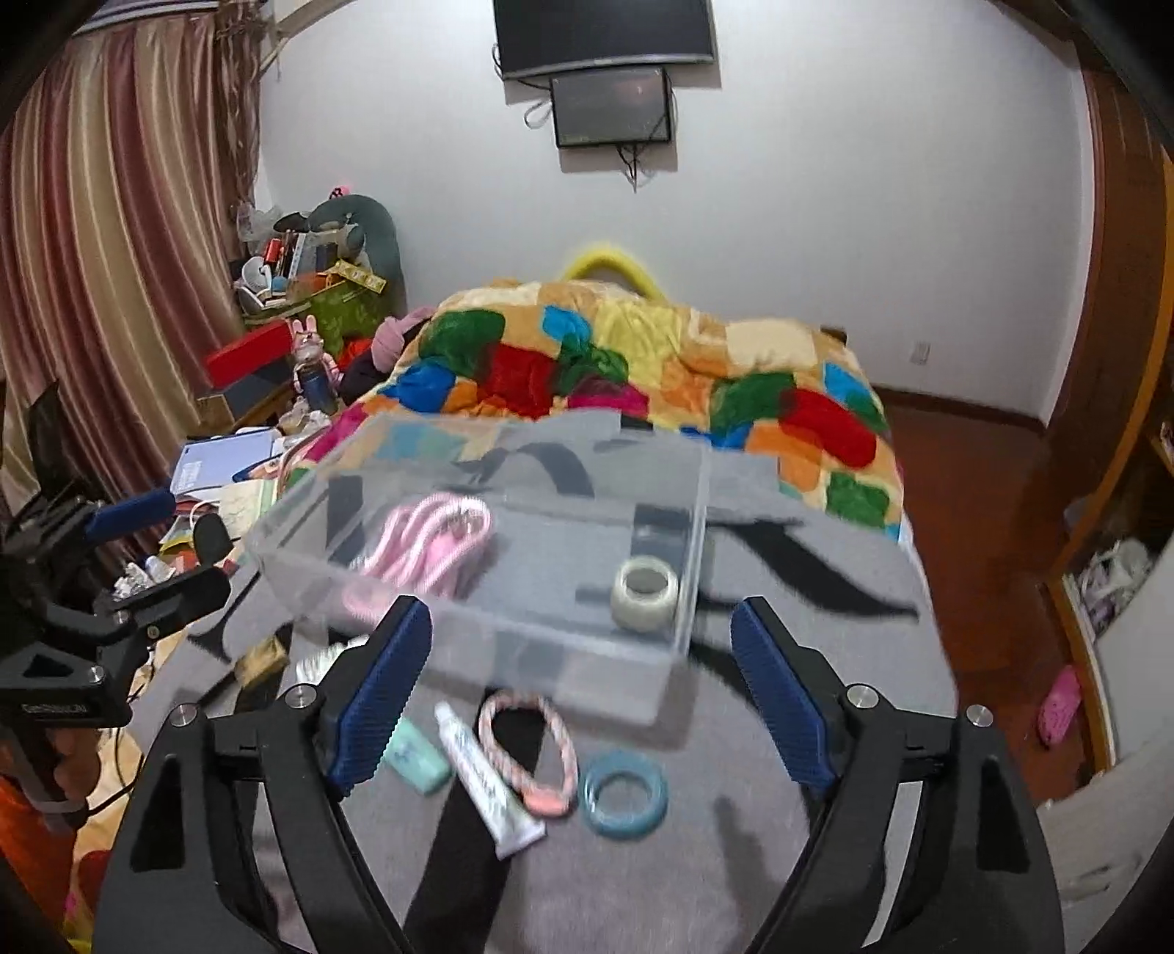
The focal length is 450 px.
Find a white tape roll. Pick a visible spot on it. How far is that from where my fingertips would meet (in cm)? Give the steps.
Where the fingertips would meet: at (580, 612), depth ≈ 12.9 cm
White tape roll: at (646, 588), depth ≈ 25.8 cm
Forward = object depth − fingertip depth = 25.8 − 12.9 = 12.9 cm
Right of the fingertips ≈ 3.9 cm
Down from the fingertips ≈ 2.2 cm
Total distance = √(forward² + right² + down²) = √(12.9² + 3.9² + 2.2²) = 13.7 cm
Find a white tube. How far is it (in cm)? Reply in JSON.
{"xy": [511, 826], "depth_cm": 15.6}
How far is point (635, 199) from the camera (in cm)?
138.4
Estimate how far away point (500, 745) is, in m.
0.20
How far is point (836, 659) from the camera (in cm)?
21.6
